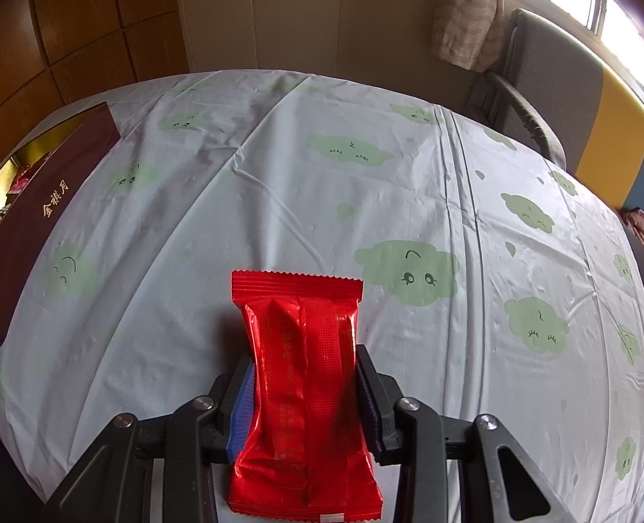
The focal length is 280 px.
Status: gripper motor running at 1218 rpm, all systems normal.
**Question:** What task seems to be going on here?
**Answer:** The gripper seems to be picking up or moving a wrapped item at the table, perhaps to or from the open box.

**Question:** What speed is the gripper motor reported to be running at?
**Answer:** The gripper motor is reported to be running at 1218 rpm.

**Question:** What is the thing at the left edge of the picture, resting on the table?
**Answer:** A dark maroon box with gold lettering

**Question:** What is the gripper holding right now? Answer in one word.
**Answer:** Packet

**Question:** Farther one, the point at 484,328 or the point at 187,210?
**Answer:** point at 187,210

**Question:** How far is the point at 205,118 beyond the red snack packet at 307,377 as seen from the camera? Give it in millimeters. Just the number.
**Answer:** 145

